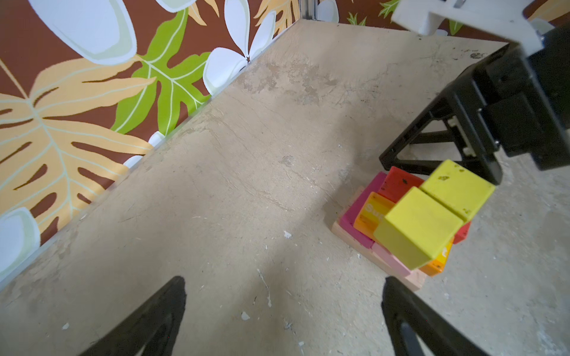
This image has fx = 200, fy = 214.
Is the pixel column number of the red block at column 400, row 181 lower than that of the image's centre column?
no

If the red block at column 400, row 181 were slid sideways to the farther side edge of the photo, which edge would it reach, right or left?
left

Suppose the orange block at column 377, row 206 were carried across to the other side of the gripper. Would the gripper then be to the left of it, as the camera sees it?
no

